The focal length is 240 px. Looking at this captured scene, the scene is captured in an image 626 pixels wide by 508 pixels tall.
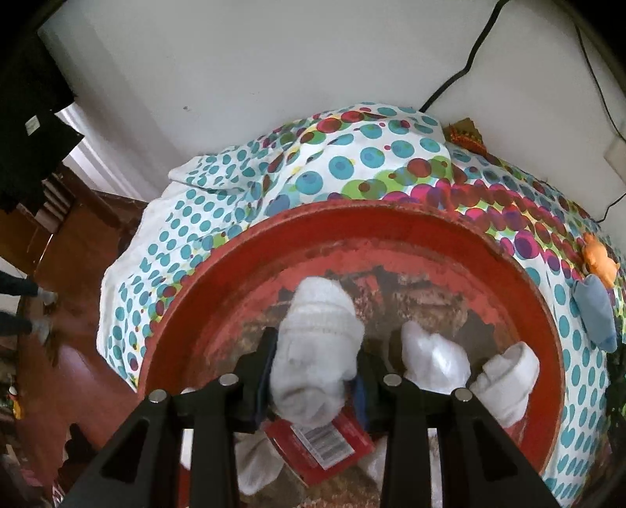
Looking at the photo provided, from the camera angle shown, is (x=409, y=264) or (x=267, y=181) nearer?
(x=409, y=264)

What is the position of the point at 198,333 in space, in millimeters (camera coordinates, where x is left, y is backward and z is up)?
(85, -167, -49)

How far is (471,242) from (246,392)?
178mm

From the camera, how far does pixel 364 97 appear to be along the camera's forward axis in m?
0.262

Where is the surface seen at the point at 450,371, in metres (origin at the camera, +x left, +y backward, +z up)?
(-0.077, -0.106, -0.056)

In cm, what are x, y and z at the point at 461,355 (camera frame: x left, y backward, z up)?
(-8.7, -11.1, -4.9)

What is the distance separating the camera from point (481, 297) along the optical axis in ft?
0.533

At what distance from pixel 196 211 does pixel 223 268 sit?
32.3 cm

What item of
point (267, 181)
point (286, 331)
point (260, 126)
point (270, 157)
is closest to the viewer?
point (286, 331)

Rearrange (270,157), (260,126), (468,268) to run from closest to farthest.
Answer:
1. (468,268)
2. (270,157)
3. (260,126)

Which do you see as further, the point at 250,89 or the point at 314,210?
the point at 250,89

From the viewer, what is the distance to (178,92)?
0.331 metres

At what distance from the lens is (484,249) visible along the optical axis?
5.83 inches

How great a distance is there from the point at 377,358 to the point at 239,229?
0.269m

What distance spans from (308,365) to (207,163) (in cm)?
50.5

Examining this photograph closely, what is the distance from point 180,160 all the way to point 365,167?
1.894ft

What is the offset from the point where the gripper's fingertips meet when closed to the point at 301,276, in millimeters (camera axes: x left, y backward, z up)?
(6, -55, 30)

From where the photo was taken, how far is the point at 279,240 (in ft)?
0.572

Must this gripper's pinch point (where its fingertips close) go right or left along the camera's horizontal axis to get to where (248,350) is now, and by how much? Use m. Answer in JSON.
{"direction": "left", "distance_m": 0.044}

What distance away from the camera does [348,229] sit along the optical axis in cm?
18.1

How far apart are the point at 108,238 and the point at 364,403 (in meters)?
1.575

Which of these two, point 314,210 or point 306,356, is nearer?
point 306,356

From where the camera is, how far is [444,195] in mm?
199

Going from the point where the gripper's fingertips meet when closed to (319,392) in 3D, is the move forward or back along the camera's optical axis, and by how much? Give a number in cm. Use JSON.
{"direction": "back", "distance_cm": 4.9}

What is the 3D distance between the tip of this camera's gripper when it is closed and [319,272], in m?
0.065

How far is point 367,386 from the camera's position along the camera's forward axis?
0.073 m

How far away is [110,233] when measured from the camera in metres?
1.062
